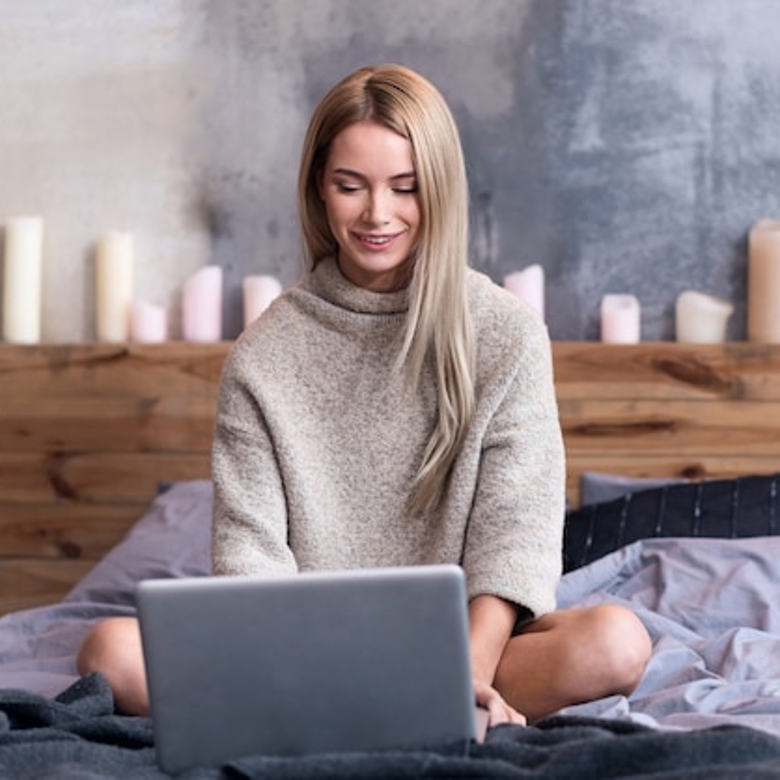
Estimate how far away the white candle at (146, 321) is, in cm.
338.5
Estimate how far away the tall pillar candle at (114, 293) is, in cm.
340.0
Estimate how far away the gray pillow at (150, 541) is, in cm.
298.0
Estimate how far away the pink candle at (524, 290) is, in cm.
322.9
